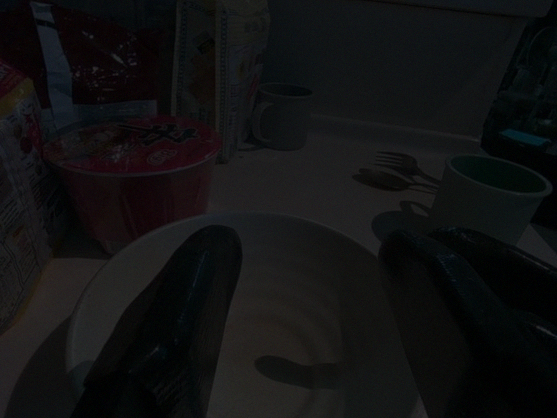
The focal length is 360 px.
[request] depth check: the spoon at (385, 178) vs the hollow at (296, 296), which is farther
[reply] The spoon sits farther back.
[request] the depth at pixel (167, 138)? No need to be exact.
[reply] Pixel (167, 138) sits about 29 cm away.
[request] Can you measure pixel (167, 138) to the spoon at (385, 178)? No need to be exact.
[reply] I'd say 29 cm.
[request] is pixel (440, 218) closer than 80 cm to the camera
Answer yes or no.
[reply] yes
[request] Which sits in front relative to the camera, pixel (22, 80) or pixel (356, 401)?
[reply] Pixel (356, 401), it seems.
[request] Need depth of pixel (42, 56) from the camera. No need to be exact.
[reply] The camera is 27 cm from pixel (42, 56).
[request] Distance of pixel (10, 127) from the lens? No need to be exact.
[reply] Pixel (10, 127) sits about 22 cm away.
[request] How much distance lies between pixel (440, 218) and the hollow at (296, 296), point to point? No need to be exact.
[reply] approx 19 cm
